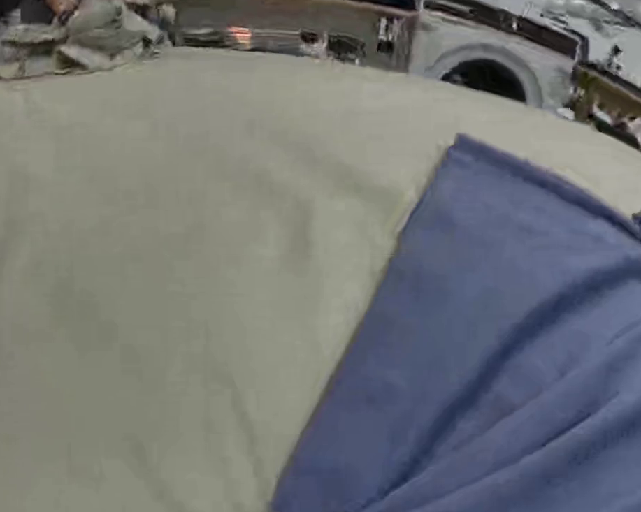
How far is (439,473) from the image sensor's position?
126 mm

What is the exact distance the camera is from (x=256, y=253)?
18.4 cm

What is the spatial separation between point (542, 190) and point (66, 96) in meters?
0.53

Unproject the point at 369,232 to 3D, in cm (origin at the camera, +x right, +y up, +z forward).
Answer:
(2.6, 1.3, 21.2)

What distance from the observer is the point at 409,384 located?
0.14 metres

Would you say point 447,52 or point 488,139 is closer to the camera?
point 488,139

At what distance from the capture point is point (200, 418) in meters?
0.12

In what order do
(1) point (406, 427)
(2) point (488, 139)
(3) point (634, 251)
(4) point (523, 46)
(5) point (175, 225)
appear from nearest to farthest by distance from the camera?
(1) point (406, 427) < (5) point (175, 225) < (3) point (634, 251) < (2) point (488, 139) < (4) point (523, 46)

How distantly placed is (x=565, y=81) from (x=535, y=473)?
154.5 cm

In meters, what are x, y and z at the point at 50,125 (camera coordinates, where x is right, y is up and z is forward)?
(-0.255, 0.142, 0.323)

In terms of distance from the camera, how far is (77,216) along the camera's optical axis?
7.68 inches

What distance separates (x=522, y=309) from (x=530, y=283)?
26mm

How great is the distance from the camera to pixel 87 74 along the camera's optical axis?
55.6 cm

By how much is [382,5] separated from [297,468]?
1481 millimetres

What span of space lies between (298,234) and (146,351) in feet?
0.31

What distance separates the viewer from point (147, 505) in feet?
0.30

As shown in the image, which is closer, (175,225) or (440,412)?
(440,412)

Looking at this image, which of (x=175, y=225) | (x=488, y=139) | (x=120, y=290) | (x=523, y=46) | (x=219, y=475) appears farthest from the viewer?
(x=523, y=46)

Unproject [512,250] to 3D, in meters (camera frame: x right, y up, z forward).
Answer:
(0.111, 0.007, 0.217)

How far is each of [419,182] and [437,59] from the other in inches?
47.69

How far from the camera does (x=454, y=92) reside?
77.9 cm

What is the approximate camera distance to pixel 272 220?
0.21 metres

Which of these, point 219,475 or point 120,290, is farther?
point 120,290
